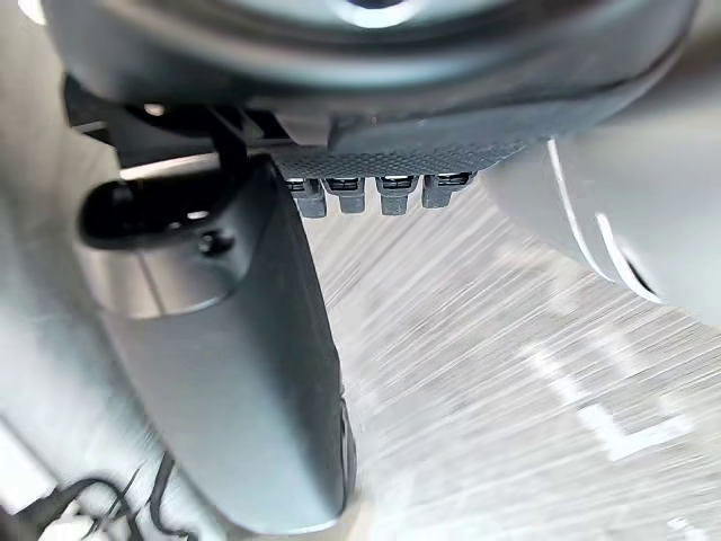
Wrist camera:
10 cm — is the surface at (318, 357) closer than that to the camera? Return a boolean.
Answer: true
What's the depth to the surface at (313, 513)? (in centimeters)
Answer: 8.2 cm
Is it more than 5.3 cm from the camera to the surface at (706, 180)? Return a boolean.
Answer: true
